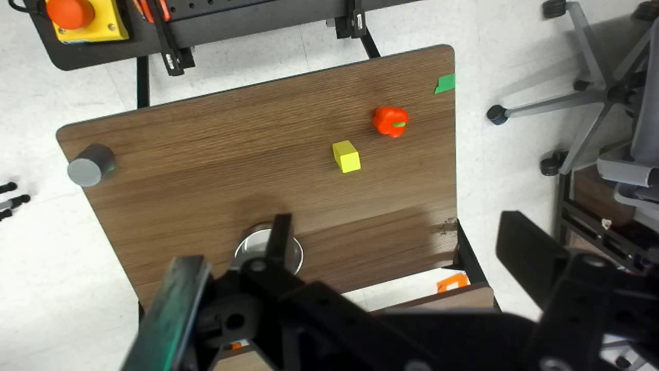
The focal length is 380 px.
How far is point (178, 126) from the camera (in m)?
0.579
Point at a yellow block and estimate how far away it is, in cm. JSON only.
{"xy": [346, 156], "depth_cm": 61.4}
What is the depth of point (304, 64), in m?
1.286
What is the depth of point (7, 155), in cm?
122.5
